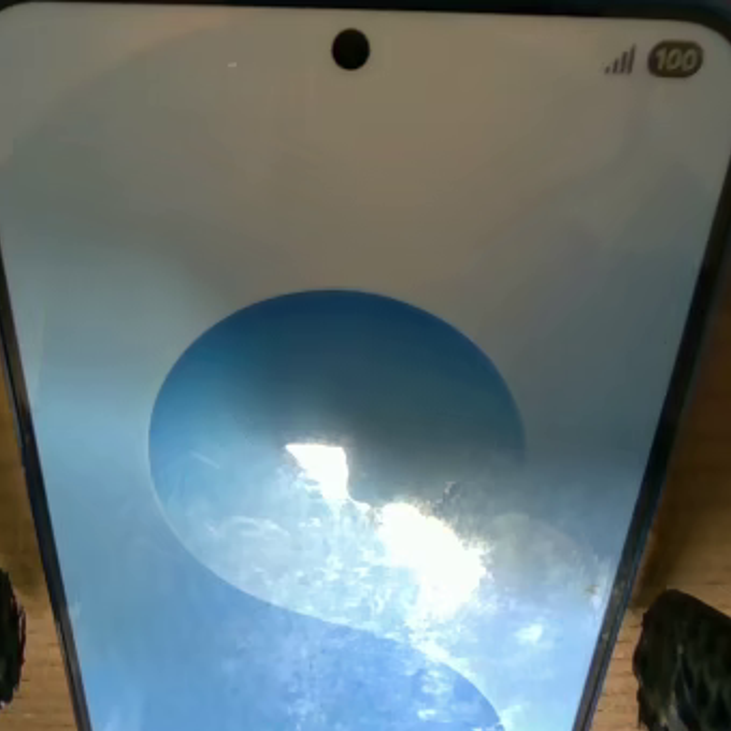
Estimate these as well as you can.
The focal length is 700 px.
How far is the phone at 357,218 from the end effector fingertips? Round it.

0.06 metres away.

